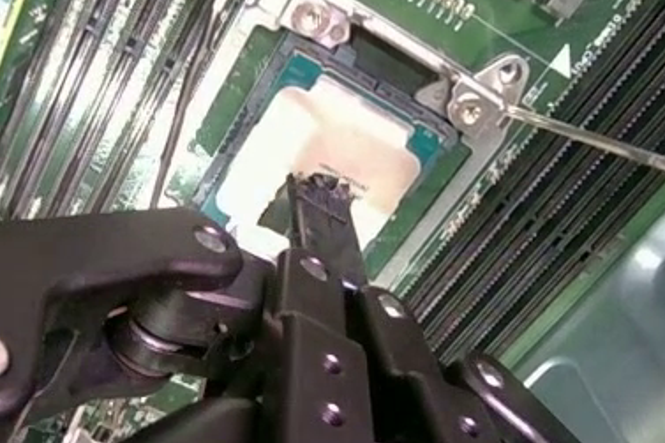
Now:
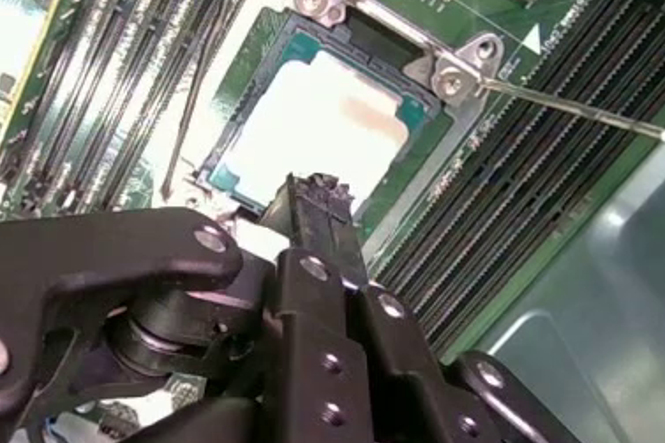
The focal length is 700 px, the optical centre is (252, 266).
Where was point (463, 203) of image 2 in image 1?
[480, 242]
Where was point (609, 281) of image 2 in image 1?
[645, 331]
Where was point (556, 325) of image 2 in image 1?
[582, 375]
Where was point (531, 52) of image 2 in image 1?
[560, 75]
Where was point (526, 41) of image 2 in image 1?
[554, 63]
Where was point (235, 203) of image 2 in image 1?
hidden
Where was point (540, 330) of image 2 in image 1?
[564, 380]
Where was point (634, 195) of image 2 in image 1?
out of view
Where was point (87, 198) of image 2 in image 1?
hidden
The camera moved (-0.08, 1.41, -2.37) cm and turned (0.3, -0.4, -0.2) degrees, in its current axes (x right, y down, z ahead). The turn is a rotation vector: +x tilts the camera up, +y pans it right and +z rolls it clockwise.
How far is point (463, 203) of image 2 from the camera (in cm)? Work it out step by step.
Match in image 1: (480, 242)
Lens distortion: small
With the camera's turn undone = (480, 242) rotated by (-0.3, 0.4, 0.2) degrees = (485, 246)
Shift in y = 246 − 203 = 43 px
Pixels from centre = 246 − 266 = -20 px
Depth = (focal length × move down − pixels from centre × move ahead) / shift = (700 × 1.41 − (-20) × (-2.37)) / 43 = (987 − 47.4) / 43 = 939.6 / 43 = 21.9 cm
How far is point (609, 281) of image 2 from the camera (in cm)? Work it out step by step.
Match in image 1: (645, 331)
Lens distortion: small
With the camera's turn undone = (645, 331) rotated by (-0.3, 0.4, 0.2) degrees = (651, 336)
Shift in y = 336 − 281 = 55 px
Pixels from centre = 336 − 266 = 70 px
Depth = (focal length × move down − pixels from centre × move ahead) / shift = (700 × 1.41 − 70 × (-2.37)) / 55 = (987 − (-165.9)) / 55 = 1152.9 / 55 = 21.0 cm
